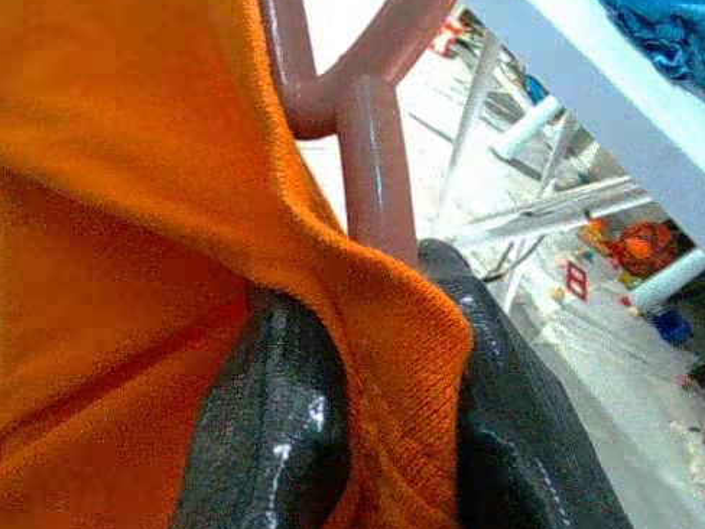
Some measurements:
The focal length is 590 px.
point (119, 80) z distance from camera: 10.1cm
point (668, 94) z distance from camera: 51.9cm
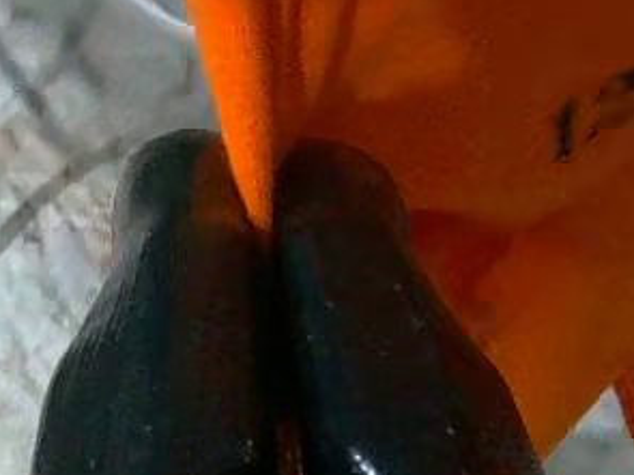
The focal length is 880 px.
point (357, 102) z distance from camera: 10.3cm
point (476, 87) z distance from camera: 11.3cm
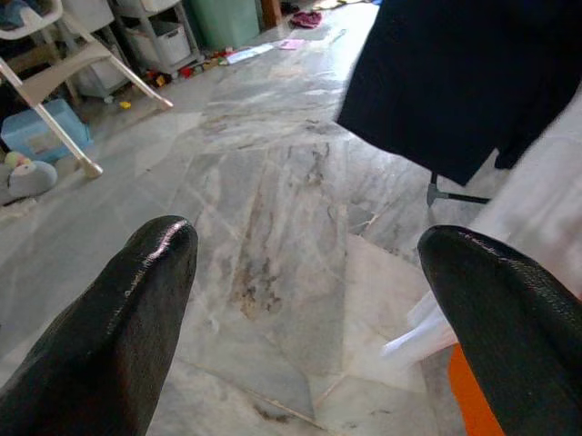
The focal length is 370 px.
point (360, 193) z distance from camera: 113.1cm
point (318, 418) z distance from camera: 73.8cm
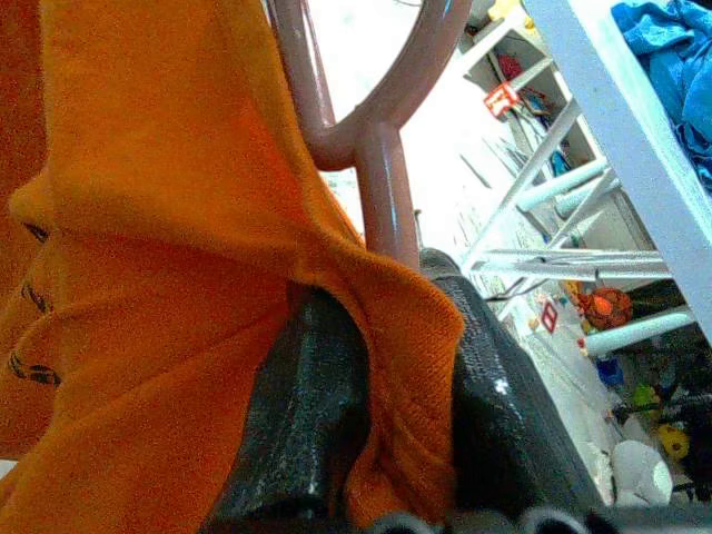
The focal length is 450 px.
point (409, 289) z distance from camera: 5.9cm
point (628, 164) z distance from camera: 45.8cm
